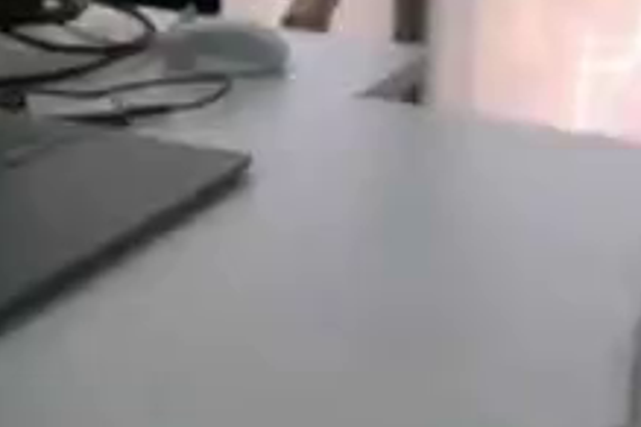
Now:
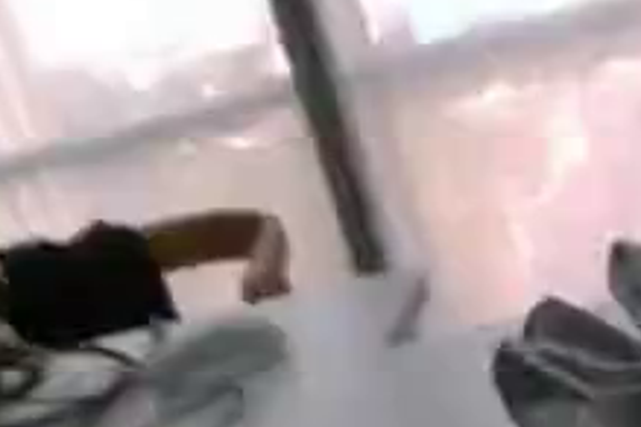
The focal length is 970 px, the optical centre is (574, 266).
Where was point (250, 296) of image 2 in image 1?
[285, 23]
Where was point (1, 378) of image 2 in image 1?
[45, 2]
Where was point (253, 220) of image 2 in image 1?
out of view
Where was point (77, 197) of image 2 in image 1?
out of view
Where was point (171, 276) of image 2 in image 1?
out of view
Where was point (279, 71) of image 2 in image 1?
out of view
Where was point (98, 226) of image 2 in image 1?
out of view
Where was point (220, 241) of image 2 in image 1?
out of view
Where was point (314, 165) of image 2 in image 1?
out of view
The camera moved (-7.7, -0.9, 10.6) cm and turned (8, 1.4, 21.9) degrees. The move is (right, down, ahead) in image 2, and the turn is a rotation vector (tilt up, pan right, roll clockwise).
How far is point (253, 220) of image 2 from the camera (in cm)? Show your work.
Match in image 1: out of view, so can't triangulate
Estimated depth ≈ 165.7 cm
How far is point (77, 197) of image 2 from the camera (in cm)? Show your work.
Match in image 1: out of view, so can't triangulate
Estimated depth ≈ 188.0 cm
